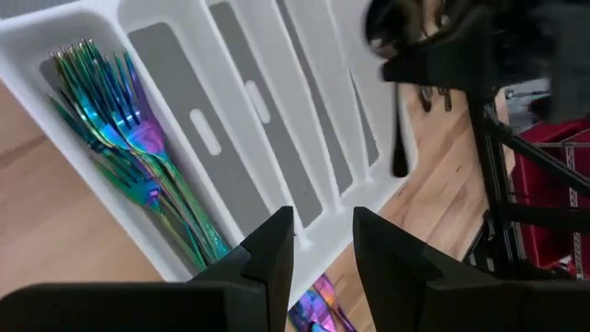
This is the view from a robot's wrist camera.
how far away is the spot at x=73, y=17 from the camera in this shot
~165 millimeters.
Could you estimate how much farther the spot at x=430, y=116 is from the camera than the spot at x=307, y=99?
~177 millimeters.
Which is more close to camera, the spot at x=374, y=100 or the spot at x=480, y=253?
The spot at x=374, y=100.
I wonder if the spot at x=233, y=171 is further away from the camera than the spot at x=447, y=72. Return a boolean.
True
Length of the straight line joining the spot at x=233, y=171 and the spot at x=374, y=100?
~195 millimeters.
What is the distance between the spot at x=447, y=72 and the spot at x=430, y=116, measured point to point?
~289 millimeters.
